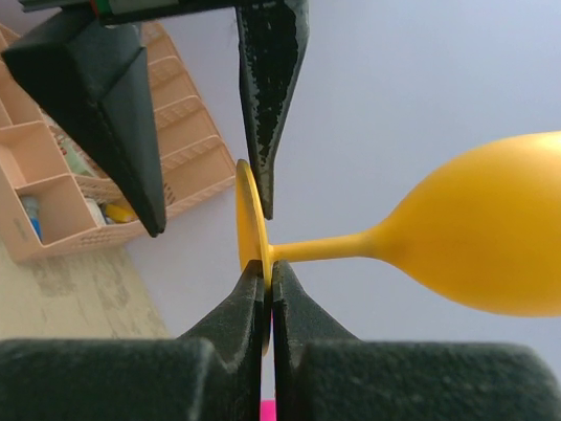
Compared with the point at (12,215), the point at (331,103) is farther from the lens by 31.6 cm.
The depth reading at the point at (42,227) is 55.2 cm.
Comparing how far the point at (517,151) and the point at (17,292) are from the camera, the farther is the point at (17,292).
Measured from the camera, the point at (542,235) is 14.4 cm away.
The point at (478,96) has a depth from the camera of 80.4 cm.
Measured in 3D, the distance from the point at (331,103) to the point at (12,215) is 57.5 cm.
